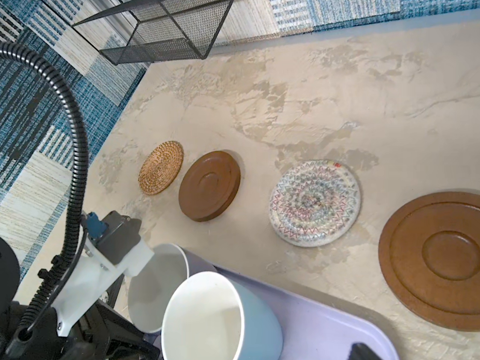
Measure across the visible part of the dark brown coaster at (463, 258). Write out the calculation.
True span ~ 10.8 cm
Edge pixels: (449, 327), (476, 194)
Span in pixels = sqrt((476 - 449)**2 + (327 - 194)**2) = 136 px
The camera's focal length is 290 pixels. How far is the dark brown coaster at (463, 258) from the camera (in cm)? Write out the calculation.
Distance from the camera = focal length * true span / span in pixels = 290 * 10.8 / 136 = 23.0 cm
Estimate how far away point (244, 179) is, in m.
0.42
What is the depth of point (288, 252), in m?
0.33
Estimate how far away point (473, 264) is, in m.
0.23
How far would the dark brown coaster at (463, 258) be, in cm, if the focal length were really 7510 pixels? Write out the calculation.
Distance from the camera = focal length * true span / span in pixels = 7510 * 10.8 / 136 = 596.4 cm
